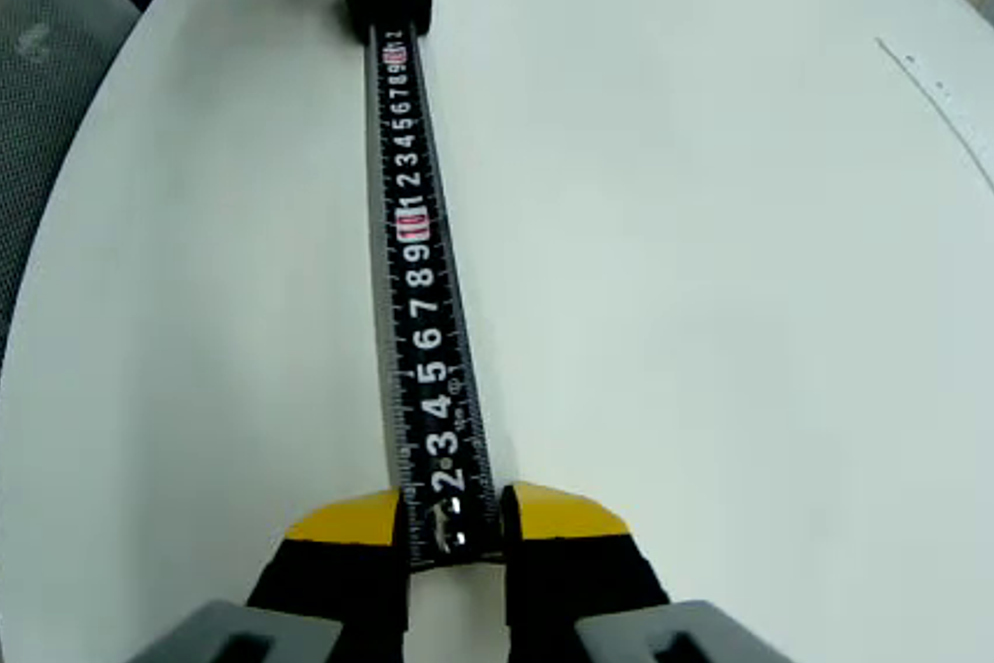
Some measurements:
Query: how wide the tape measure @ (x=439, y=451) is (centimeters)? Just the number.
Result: 2.4
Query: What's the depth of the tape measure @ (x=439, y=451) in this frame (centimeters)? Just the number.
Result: 11.7
